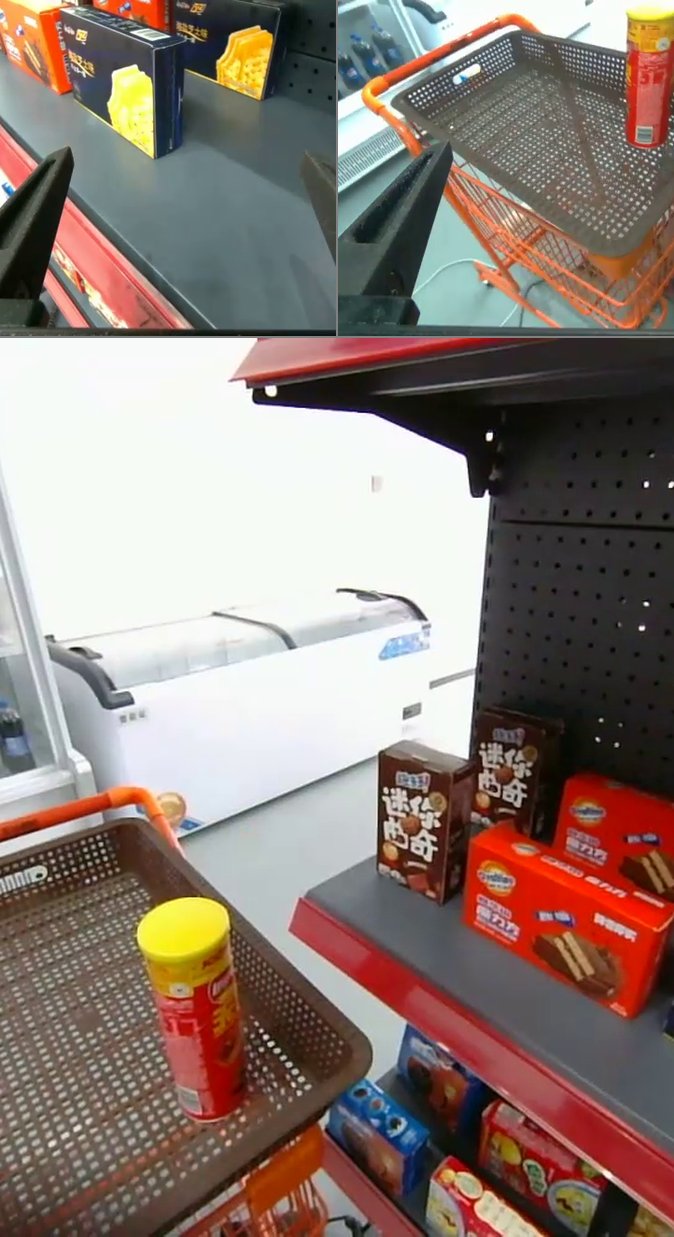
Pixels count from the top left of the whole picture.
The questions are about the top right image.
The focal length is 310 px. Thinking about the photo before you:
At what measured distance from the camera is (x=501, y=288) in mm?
1082

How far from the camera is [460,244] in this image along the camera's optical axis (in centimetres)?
131.8

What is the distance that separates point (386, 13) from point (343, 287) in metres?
2.027

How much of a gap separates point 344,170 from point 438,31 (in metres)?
0.915

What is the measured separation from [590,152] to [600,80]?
0.181 m

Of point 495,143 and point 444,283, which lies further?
point 444,283

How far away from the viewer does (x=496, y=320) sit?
1.046 m

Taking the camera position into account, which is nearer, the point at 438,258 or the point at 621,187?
the point at 621,187

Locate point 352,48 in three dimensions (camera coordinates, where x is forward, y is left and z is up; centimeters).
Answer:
(176.4, 81.8, 64.7)

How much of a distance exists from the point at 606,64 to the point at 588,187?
26.5cm

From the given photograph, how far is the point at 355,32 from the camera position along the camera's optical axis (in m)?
1.804

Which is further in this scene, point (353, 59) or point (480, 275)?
point (353, 59)

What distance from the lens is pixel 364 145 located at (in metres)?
1.688

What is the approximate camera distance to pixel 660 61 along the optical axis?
0.352 m

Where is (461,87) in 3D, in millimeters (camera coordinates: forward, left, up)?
(690, 94, 177)

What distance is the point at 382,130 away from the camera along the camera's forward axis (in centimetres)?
170.1

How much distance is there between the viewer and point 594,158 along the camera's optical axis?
48.6 centimetres

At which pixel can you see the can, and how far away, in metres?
(651, 76), 0.367 metres
